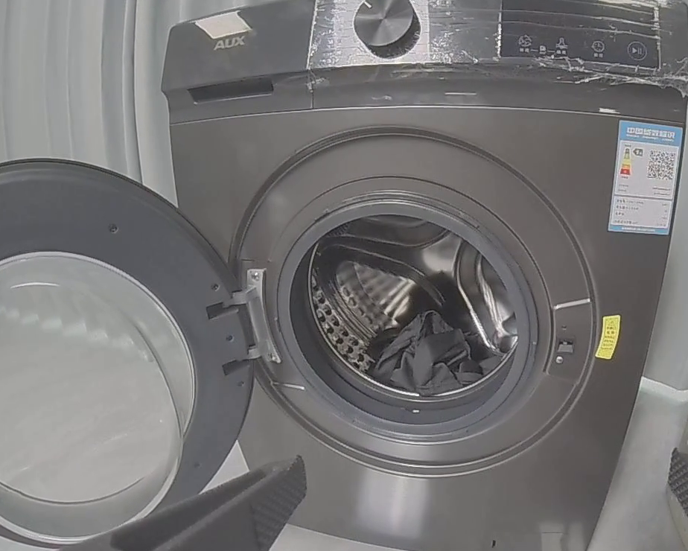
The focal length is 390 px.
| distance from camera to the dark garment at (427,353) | 56.8 cm |
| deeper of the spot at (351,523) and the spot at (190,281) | The spot at (351,523) |
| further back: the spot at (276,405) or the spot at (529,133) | The spot at (276,405) |
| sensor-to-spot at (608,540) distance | 51.5 cm |
